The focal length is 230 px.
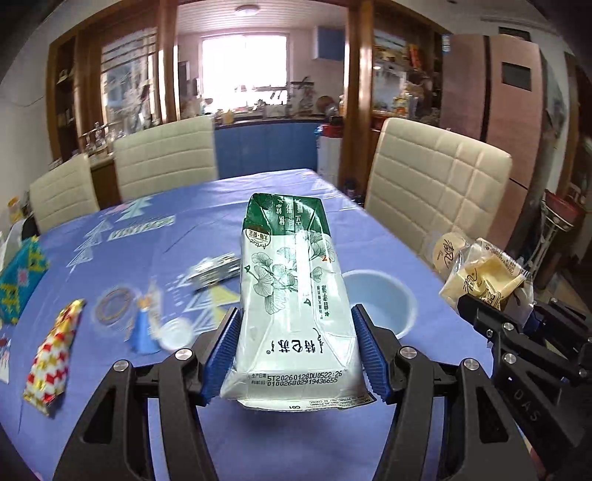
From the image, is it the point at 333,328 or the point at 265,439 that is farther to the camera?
the point at 265,439

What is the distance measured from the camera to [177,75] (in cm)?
117.1

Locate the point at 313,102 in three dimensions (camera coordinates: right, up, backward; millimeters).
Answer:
(282, 2401, -3100)

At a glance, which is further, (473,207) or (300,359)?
(473,207)

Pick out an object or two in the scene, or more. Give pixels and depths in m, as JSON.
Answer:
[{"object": "blue carton", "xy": [144, 329], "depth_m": 0.213}, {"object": "blue table", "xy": [184, 229], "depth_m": 0.392}, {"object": "silver foil", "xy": [214, 272], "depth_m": 0.266}]

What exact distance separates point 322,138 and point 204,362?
7.439ft

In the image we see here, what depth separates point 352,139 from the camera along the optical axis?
1.84 meters

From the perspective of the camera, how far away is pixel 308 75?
9.236 feet

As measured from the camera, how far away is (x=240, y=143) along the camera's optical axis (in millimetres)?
2782

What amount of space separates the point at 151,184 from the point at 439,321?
0.89 m

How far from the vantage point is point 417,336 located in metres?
0.21

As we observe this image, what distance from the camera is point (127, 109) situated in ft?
3.72

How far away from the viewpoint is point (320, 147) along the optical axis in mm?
2108

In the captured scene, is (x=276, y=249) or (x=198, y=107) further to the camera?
(x=198, y=107)

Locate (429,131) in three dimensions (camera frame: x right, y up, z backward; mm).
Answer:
(326, 293, -431)

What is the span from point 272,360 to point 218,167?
322.1 cm

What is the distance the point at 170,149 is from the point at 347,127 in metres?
1.64

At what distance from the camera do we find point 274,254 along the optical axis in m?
0.12
